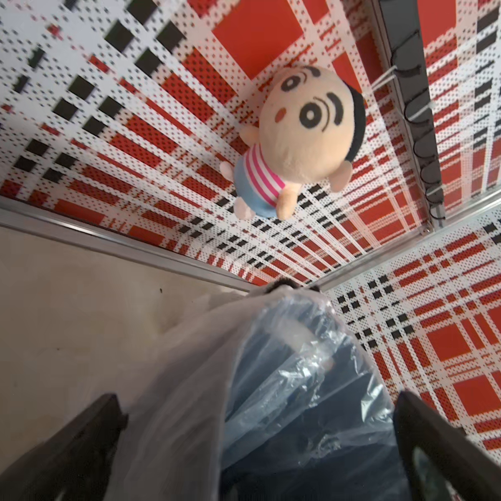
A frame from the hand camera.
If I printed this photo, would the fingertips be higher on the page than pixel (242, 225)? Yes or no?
No

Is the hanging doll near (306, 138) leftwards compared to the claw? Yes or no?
No

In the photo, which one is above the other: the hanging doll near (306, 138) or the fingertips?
The hanging doll near (306, 138)

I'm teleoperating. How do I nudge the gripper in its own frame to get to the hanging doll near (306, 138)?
0.050 m right / 0.052 m up / 0.227 m forward

